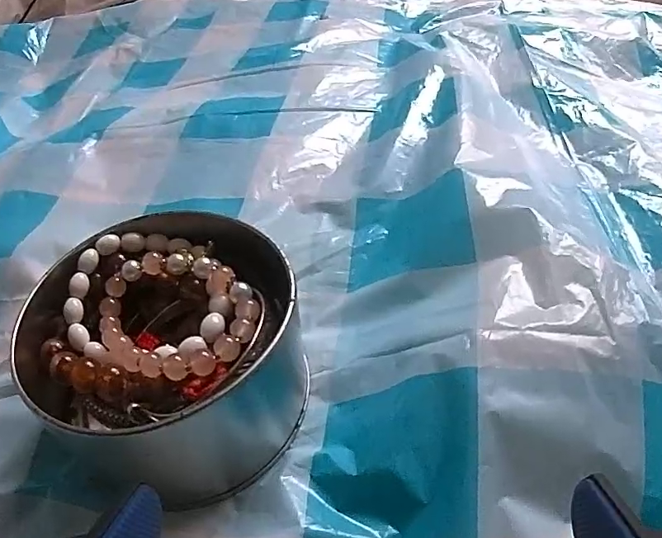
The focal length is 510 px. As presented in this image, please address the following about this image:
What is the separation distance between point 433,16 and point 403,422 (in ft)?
1.43

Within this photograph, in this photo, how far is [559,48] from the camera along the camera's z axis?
0.34 meters

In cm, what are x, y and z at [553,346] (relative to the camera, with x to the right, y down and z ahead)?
(7.1, 2.3, 15.1)

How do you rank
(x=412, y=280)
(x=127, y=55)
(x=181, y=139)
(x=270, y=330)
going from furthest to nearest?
1. (x=127, y=55)
2. (x=181, y=139)
3. (x=412, y=280)
4. (x=270, y=330)

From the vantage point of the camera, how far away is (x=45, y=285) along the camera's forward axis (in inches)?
6.60

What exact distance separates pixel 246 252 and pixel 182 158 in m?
0.13

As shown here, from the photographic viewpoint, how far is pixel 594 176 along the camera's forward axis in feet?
0.74

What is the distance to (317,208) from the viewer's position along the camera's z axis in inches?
9.73

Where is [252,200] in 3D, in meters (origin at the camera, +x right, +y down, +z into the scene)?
(-0.040, -0.035, 0.254)

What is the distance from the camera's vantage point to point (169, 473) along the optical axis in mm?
134

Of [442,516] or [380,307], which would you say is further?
[380,307]

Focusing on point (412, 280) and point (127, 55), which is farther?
point (127, 55)

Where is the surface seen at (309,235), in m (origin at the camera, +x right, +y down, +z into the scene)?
(-0.010, -0.016, 0.236)

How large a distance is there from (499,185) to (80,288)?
0.18m

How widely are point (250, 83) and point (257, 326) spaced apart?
9.85 inches

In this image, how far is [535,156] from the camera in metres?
0.24

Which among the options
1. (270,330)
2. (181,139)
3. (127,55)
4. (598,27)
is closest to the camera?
(270,330)

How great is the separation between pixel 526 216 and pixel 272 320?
0.11 meters

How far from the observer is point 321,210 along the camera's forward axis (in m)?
0.25

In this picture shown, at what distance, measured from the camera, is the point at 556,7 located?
0.43 m

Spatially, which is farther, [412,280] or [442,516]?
[412,280]

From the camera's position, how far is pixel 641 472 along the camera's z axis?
127 millimetres
